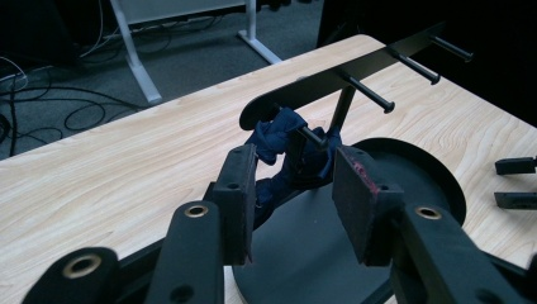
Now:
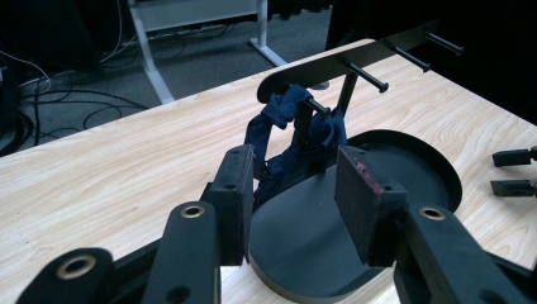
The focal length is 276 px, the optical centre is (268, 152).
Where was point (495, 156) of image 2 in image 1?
[498, 164]
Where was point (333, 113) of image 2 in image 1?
[329, 134]
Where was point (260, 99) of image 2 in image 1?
[243, 127]
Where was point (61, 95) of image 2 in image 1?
[39, 92]
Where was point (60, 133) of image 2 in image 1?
[39, 134]
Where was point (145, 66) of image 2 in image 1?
[129, 61]
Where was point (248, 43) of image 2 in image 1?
[237, 36]
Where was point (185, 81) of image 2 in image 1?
[172, 76]
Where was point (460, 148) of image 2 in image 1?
[460, 155]
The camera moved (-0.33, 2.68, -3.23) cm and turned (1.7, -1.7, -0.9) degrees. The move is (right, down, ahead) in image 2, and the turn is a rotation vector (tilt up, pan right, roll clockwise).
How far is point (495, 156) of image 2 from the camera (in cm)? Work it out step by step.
In image 1: (498, 164)
Lens distortion: small
With the camera's turn undone = (498, 164) rotated by (-1.7, 1.7, 0.9) degrees = (512, 176)
Disparity in y = 176 - 156 = 20 px
Pixels from centre = 176 - 152 = 24 px
Depth = (focal length * move down - pixels from centre * move ahead) / disparity = (276 * 2.68 - 24 * (-3.23)) / 20 = (739.68 - (-77.52)) / 20 = 817.2 / 20 = 40.9 cm
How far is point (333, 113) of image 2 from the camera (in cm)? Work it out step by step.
In image 1: (329, 134)
Lens distortion: small
With the camera's turn undone = (329, 134) rotated by (-1.7, 1.7, 0.9) degrees = (338, 143)
Disparity in y = 143 - 113 = 30 px
Pixels from centre = 143 - 152 = -9 px
Depth = (focal length * move down - pixels from centre * move ahead) / disparity = (276 * 2.68 - (-9) * (-3.23)) / 30 = (739.68 - 29.07) / 30 = 710.61 / 30 = 23.7 cm
